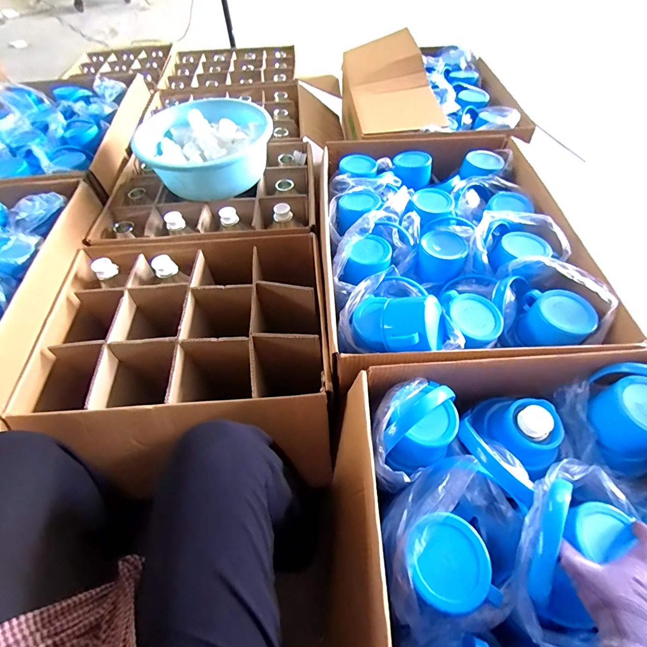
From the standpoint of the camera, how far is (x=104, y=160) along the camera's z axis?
3.170 feet

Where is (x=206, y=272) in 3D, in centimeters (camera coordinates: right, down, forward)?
(-29.3, -12.8, 83.7)

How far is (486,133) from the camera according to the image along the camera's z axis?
3.160ft

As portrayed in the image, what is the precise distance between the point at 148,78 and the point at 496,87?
1.48 m

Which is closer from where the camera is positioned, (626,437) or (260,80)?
(626,437)

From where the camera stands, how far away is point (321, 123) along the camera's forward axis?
1.32 m

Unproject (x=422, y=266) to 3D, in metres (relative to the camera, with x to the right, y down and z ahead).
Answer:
(0.217, -0.125, 0.735)

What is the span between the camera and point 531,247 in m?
0.70

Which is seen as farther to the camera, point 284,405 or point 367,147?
point 367,147

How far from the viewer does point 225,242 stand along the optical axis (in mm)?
850

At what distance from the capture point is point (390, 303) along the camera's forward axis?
1.936 ft

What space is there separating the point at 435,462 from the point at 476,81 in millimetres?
1355

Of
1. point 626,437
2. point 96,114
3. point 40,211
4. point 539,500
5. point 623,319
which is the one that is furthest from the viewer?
point 96,114

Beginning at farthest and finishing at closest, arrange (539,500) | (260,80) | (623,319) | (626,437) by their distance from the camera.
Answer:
(260,80) → (623,319) → (626,437) → (539,500)

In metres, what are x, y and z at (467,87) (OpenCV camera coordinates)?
(0.499, -0.817, 1.154)

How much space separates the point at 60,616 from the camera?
1.281ft

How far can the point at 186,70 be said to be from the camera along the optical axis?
58.92 inches

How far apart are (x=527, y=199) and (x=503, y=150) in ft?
0.68

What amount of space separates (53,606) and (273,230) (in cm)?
76.5

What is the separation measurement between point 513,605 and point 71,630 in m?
0.54

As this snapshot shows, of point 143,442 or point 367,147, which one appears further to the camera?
point 367,147

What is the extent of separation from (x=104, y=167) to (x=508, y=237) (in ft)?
3.56

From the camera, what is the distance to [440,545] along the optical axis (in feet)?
1.35
